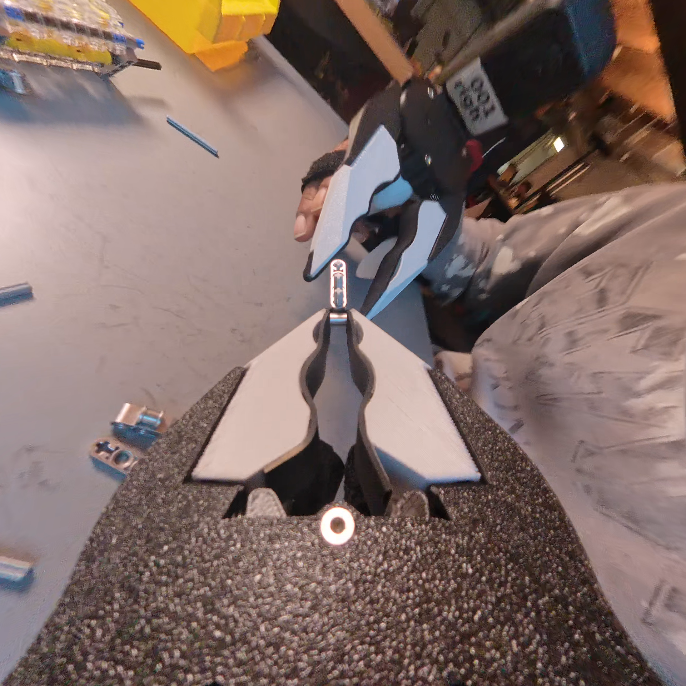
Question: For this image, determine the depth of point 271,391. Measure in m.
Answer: 0.087 m

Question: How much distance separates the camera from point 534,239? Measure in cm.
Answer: 35.3 cm

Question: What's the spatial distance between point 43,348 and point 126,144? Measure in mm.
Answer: 155 mm

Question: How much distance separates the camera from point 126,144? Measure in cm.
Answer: 19.1 cm

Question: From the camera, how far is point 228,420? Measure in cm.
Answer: 7.7 cm

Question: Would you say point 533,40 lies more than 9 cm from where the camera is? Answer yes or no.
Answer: yes

